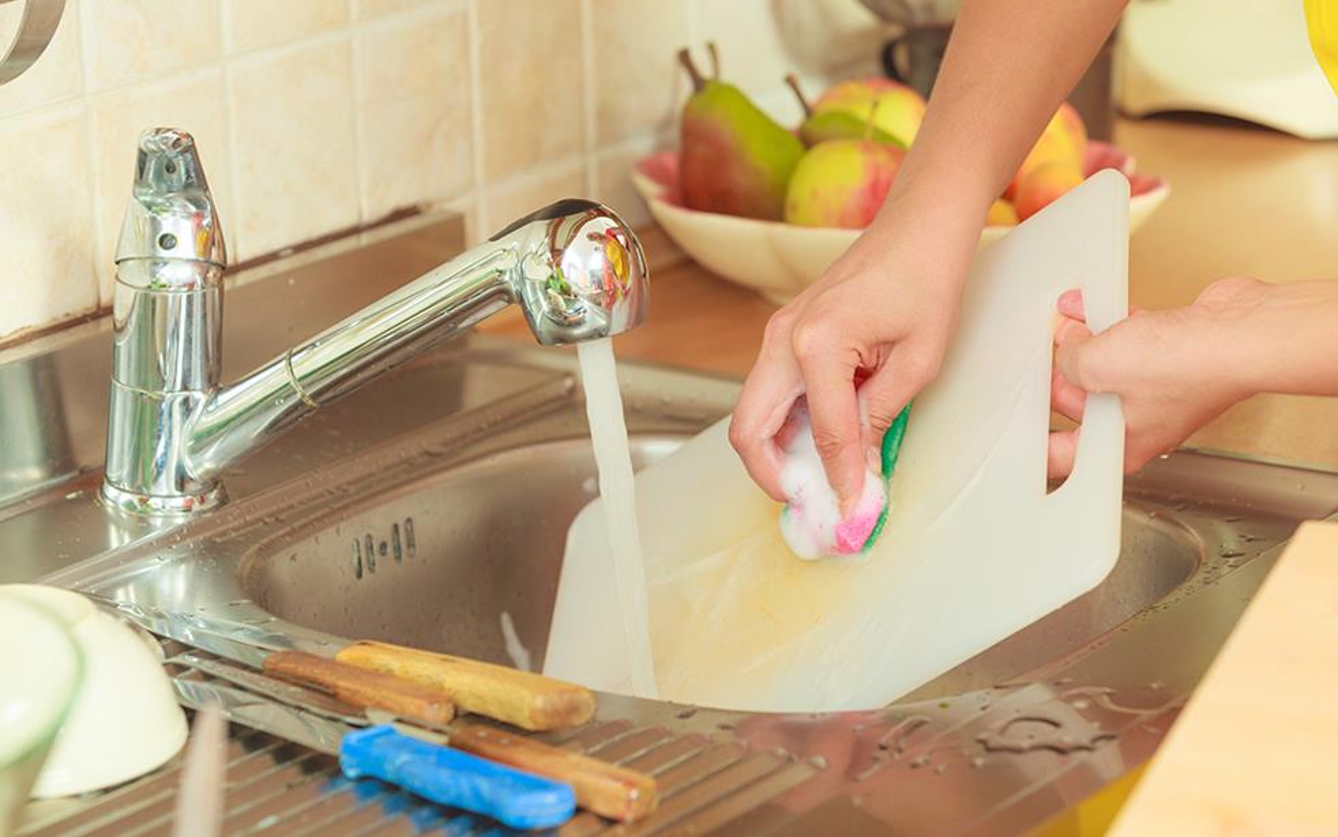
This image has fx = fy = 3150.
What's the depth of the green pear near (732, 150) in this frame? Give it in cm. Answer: 159.6 cm.
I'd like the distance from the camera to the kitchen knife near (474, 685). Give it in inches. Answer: 45.8 in.
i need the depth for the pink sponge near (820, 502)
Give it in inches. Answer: 51.6 in.
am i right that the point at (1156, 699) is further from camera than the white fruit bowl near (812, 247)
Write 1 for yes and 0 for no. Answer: 0
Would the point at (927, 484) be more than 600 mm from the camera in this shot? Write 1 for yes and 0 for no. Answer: 1
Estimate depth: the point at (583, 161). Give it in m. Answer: 1.635 m.
